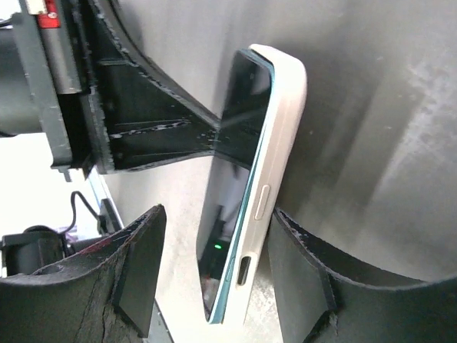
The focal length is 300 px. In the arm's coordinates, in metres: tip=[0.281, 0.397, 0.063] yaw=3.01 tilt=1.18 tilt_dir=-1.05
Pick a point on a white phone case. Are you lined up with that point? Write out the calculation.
White phone case: at (289, 89)
Going straight down, the gripper lands at: (226, 210)
Gap right in the image ≈ 0.043 m
Gap up in the image ≈ 0.053 m
Image right, in the arm's axes = (cos(yaw), sin(yaw)) = (cos(3.01), sin(3.01)) = (-0.991, 0.131)
Image up, in the arm's axes = (-sin(yaw), cos(yaw)) = (-0.131, -0.991)
Move = gap right × image right + gap up × image up = 0.043 × (-0.991, 0.131) + 0.053 × (-0.131, -0.991) = (-0.050, -0.047) m
New position = tip + move = (0.281, 0.397) + (-0.050, -0.047) = (0.231, 0.350) m
Distance to move = √((-0.050)² + (-0.047)²) = 0.069 m
Lined up (within 0.02 m)? 0.069 ≥ 0.02, so no
